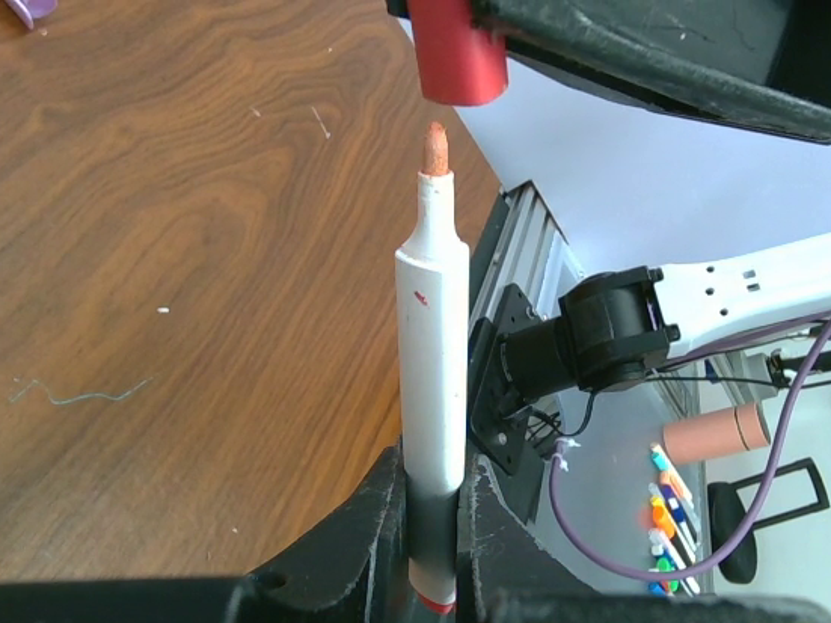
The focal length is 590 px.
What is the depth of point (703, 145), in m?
0.65
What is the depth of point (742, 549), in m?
1.87
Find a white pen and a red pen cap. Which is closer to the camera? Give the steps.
White pen: at (430, 332), depth ~ 9.9 cm
Red pen cap: at (460, 53), depth ~ 7.6 cm
Depths: 7.6 < 9.9
Closer: red pen cap
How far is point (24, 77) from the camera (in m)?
0.26
